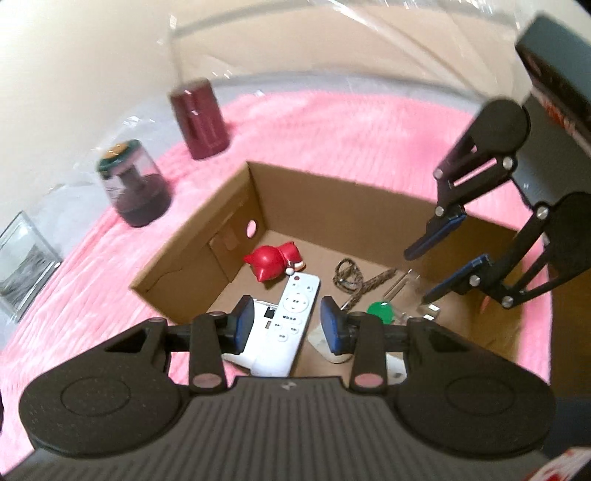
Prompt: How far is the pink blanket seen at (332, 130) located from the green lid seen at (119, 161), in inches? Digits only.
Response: 19

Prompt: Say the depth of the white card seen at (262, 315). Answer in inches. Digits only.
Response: 13

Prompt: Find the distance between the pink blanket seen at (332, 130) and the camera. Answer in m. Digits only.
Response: 0.62

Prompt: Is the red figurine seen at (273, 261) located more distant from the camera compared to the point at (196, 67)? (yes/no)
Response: No.

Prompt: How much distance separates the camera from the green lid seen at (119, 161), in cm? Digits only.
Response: 43

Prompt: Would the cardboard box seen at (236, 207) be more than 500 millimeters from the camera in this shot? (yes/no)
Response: No.

